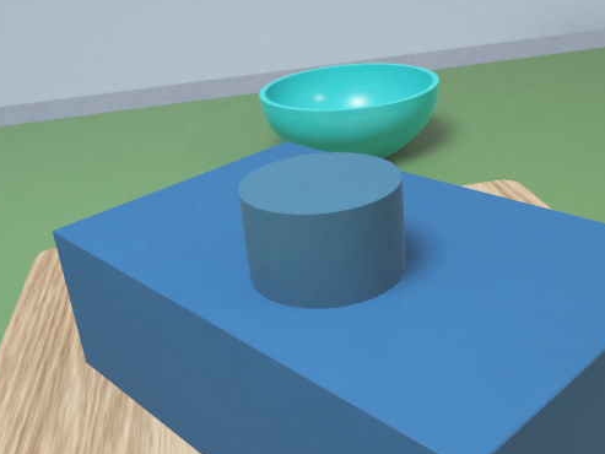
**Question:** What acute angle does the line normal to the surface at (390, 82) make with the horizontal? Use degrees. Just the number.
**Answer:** 13

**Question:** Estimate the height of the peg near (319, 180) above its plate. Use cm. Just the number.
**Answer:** 3.0

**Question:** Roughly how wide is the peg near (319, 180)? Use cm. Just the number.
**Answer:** 4.9

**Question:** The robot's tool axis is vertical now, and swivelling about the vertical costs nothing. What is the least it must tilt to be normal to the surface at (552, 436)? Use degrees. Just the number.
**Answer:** 90

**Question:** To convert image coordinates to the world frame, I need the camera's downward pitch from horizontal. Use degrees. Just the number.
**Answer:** 25

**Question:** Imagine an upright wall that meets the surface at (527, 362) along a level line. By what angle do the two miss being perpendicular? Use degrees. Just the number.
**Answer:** 0

